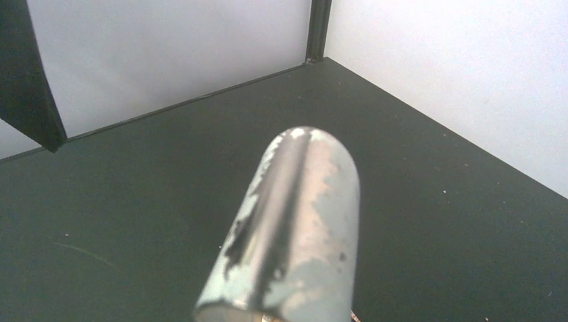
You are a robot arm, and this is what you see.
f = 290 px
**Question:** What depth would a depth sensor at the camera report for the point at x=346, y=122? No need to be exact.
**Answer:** ~47 cm

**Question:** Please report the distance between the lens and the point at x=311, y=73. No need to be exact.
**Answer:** ~57 cm

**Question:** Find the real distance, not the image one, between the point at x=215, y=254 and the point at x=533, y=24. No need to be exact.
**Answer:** ~46 cm

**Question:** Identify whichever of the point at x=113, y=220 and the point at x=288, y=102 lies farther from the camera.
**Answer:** the point at x=288, y=102

